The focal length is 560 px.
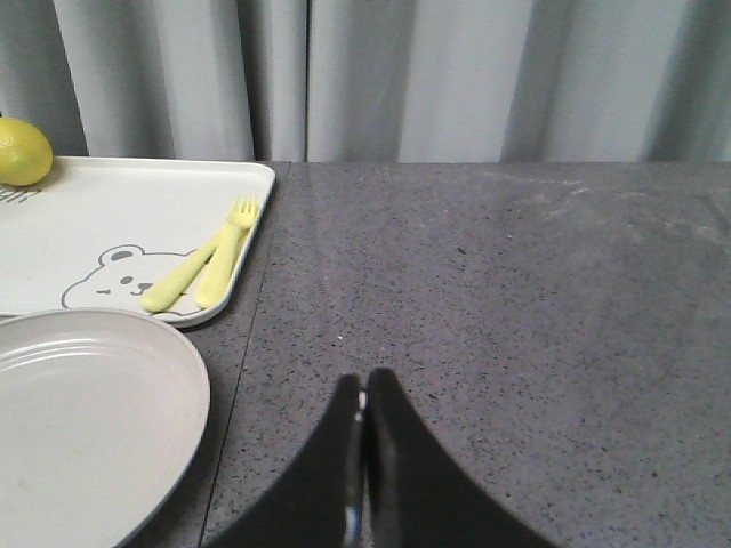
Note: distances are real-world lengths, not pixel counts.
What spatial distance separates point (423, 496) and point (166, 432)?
28.6cm

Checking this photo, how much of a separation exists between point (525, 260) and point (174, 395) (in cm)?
30.4

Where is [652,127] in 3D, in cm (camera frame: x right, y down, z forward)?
(33.6, -15.4, 65.6)

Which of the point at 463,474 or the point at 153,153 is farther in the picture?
the point at 153,153

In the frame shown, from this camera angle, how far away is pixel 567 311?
43.0cm

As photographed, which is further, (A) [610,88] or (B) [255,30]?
(A) [610,88]

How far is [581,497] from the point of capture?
299 mm

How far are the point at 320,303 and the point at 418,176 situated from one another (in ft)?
0.82

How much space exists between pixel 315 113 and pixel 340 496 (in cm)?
59.3

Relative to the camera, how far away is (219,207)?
0.55 meters

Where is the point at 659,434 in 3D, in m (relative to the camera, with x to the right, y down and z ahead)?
(0.175, 0.102, 0.334)

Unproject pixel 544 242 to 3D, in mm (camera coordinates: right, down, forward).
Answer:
(165, -16, 512)

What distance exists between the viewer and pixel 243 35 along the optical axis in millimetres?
601

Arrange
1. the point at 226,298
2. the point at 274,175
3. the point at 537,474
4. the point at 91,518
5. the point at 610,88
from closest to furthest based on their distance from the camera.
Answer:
the point at 91,518
the point at 537,474
the point at 226,298
the point at 274,175
the point at 610,88

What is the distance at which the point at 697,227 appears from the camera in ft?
1.77

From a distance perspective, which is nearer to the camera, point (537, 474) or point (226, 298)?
point (537, 474)

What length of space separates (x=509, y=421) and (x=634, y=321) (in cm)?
14.9

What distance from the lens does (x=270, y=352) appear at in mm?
385

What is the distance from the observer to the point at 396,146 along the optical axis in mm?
681

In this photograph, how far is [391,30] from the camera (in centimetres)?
60.5

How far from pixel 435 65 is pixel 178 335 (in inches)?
16.60

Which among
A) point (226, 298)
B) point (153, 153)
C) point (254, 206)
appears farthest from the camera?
point (153, 153)

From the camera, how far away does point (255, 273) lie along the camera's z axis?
18.24 inches
